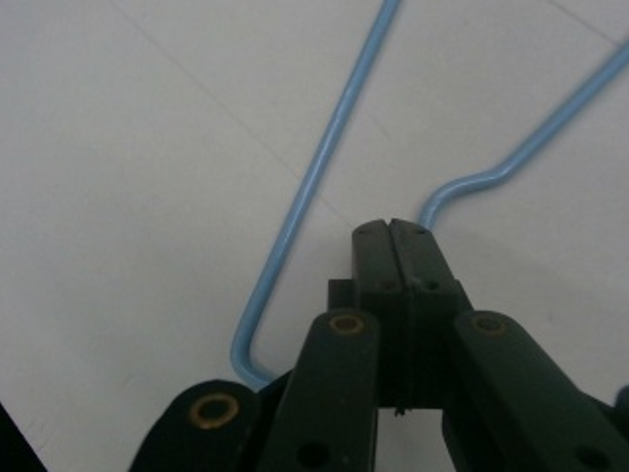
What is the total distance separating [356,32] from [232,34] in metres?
0.042

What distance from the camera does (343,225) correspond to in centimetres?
12.3

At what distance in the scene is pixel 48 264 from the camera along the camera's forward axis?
141 mm

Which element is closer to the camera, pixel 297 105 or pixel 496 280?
pixel 496 280

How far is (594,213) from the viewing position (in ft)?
0.358

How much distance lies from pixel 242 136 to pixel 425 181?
58mm

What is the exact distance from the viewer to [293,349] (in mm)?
119

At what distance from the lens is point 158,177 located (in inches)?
5.47

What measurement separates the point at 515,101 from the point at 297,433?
11.2cm

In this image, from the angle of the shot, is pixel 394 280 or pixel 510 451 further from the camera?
pixel 394 280

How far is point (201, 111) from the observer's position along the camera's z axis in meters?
0.141

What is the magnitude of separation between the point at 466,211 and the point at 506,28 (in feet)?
0.194

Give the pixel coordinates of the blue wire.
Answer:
[327,158]

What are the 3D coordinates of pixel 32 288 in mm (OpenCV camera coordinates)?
(-88, 16, 141)

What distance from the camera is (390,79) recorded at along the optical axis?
0.129 meters

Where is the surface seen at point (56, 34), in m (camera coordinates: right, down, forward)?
(-0.092, -0.072, 0.159)

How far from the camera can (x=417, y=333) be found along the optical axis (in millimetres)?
71

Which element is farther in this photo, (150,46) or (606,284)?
(150,46)
